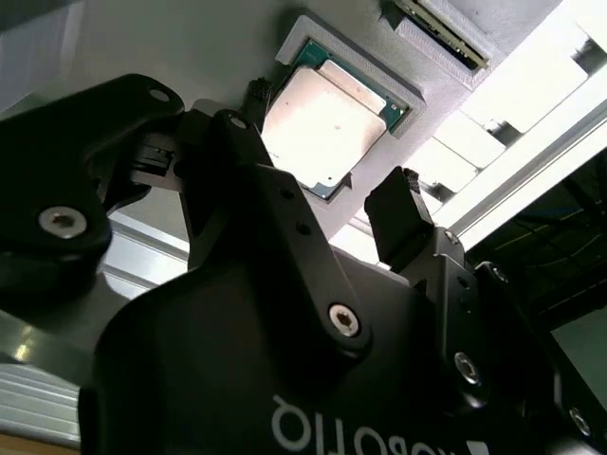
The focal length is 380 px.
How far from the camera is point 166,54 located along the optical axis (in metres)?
0.144

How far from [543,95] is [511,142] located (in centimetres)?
2.3

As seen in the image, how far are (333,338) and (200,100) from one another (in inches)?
3.65

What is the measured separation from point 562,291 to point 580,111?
157.3 centimetres

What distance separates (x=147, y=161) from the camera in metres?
0.105

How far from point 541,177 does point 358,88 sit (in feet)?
0.354

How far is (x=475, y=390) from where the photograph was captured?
0.241 feet

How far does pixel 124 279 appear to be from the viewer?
0.232 meters

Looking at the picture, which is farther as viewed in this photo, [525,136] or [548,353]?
[525,136]

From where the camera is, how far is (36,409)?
1.270 ft

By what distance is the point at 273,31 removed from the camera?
0.138 m

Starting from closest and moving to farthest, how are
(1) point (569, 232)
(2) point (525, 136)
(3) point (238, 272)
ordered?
(3) point (238, 272) < (2) point (525, 136) < (1) point (569, 232)

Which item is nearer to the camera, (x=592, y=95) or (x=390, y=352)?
(x=390, y=352)

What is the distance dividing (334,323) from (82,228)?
46 mm

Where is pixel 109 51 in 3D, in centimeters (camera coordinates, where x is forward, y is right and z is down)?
(14.3, -7.4, -6.7)

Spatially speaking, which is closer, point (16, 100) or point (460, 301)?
point (460, 301)

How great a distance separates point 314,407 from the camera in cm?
6.2

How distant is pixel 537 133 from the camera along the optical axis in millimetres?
169

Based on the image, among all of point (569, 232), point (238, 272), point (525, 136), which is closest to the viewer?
point (238, 272)

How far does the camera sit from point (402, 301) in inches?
3.62

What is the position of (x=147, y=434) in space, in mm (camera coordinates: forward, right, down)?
(49, -20, 27)

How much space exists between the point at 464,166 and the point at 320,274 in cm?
13.7

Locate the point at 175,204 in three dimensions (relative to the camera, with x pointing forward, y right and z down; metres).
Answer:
(0.193, -0.064, -0.011)
